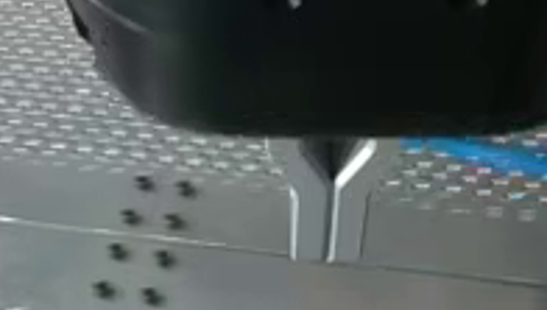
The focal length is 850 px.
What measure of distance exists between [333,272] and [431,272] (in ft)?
0.197

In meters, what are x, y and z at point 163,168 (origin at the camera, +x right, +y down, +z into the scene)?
(-0.077, 0.010, 0.590)

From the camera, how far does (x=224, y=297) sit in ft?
1.682

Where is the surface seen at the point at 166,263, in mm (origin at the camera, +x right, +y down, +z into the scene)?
(-68, 69, 532)

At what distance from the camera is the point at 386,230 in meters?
0.546

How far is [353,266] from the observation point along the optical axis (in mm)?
526

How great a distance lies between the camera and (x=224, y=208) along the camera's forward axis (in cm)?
56.4

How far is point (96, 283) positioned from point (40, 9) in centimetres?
30.1

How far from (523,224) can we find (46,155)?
331 millimetres

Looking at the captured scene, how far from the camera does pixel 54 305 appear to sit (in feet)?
1.681

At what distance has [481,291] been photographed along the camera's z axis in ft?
1.672

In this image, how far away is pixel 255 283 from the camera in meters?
0.520

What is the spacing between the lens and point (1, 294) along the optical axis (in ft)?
1.708

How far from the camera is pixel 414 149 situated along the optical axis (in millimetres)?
597

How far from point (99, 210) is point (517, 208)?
277 millimetres

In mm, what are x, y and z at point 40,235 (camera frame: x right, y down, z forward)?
(-153, 53, 552)
